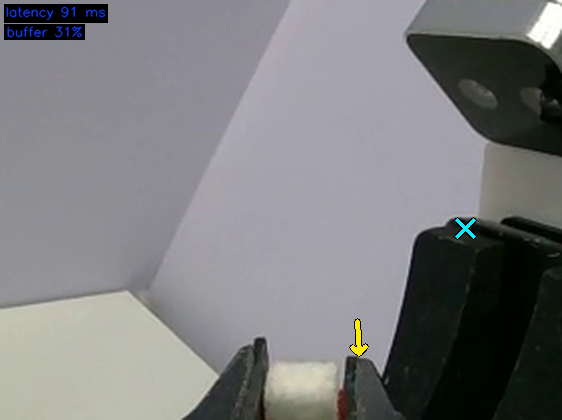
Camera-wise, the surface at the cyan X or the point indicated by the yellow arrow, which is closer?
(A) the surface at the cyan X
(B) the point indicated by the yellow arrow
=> (A) the surface at the cyan X
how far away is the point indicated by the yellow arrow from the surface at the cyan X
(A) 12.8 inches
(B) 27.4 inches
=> (B) 27.4 inches
